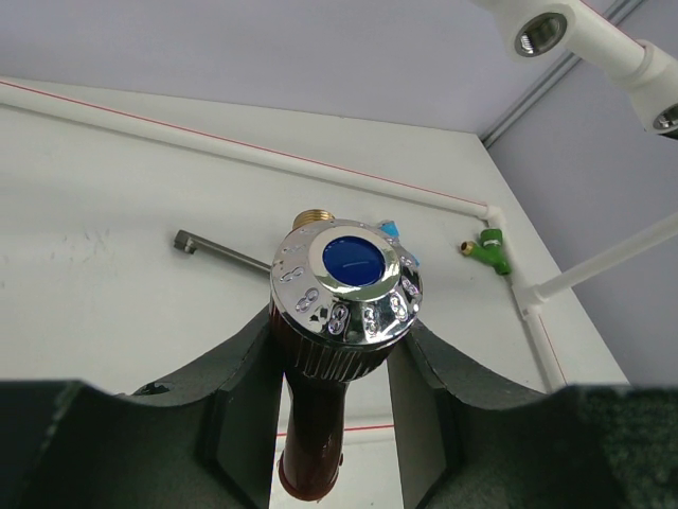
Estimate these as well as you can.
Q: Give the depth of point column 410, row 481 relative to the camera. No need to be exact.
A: 9 cm
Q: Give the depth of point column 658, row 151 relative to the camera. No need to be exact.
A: 76 cm
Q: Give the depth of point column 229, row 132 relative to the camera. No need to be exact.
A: 62 cm
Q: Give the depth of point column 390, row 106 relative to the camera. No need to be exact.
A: 80 cm
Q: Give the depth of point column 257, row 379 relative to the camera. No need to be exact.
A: 9 cm
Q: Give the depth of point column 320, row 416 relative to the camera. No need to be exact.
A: 13 cm
